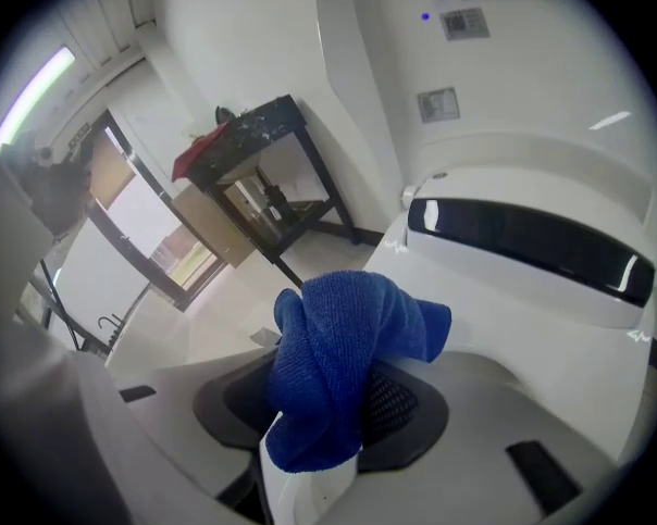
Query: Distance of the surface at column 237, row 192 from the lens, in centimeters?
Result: around 136.1 cm
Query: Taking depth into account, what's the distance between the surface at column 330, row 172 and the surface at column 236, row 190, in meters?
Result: around 1.084 m
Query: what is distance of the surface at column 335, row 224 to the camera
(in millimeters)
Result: around 1138 mm
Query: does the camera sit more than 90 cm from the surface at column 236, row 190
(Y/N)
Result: Y
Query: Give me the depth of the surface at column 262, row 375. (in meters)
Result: around 0.067 m
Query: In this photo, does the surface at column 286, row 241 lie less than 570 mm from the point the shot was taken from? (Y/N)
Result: N
